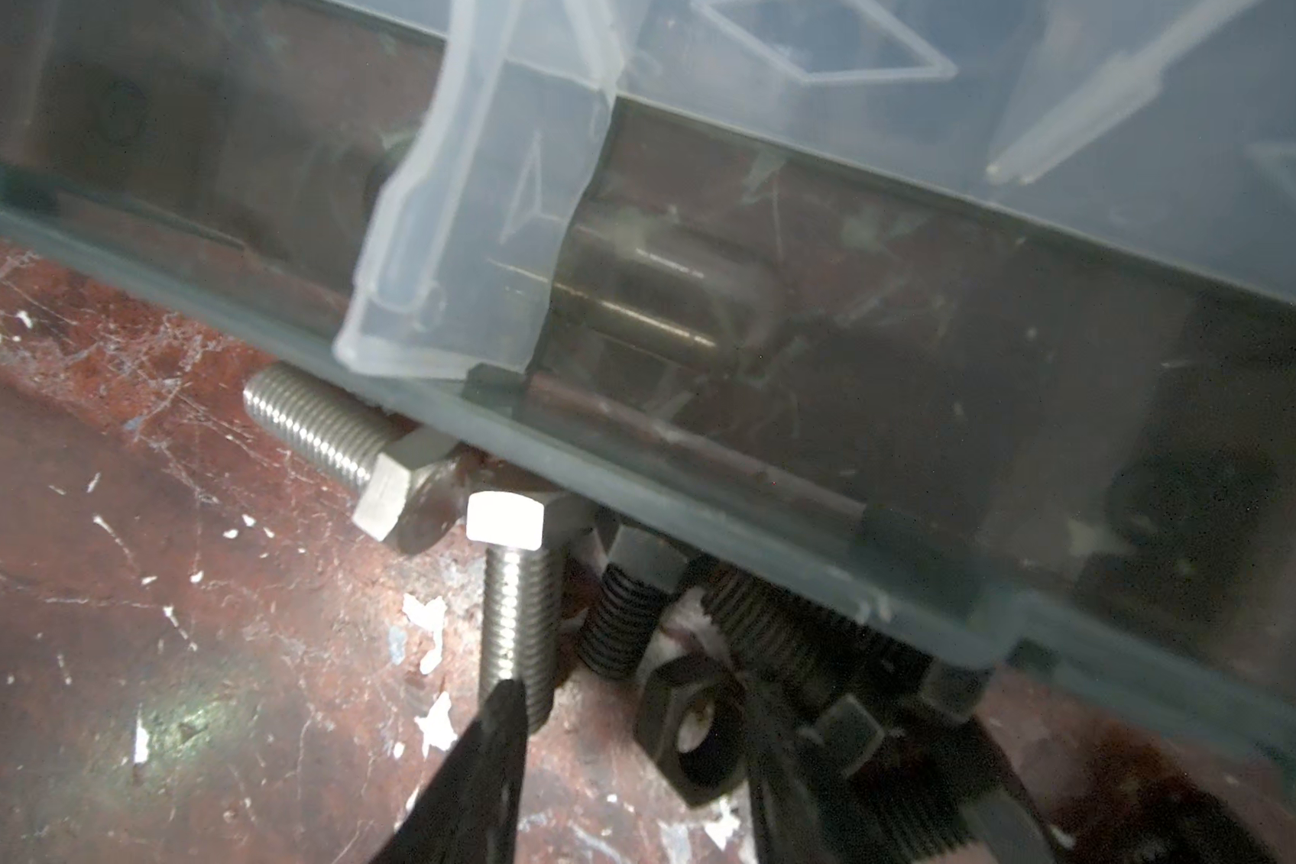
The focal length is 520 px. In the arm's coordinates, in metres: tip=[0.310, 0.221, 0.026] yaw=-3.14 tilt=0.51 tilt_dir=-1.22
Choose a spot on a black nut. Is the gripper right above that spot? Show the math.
Black nut: at (687, 739)
Going straight down, the gripper lands at: (629, 686)
Gap right in the picture ≈ 0.011 m
Gap up in the picture ≈ -0.014 m
Picture right, in the arm's axes = (cos(yaw), sin(yaw)) = (cos(-3.14), sin(-3.14)) = (-1.000, -0.002)
Picture up, in the arm's axes = (-sin(yaw), cos(yaw)) = (0.002, -1.000)
Move = gap right * picture right + gap up * picture up = 0.011 * (-1.000, -0.002) + (-0.014) * (0.002, -1.000) = (-0.011, 0.014) m
Target = tip + move = (0.310, 0.221) + (-0.011, 0.014) = (0.299, 0.235) m
Distance to move = sqrt((-0.011)^2 + 0.014^2) = 0.018 m
Lined up (within 0.02 m)? 0.018 < 0.02, so yes
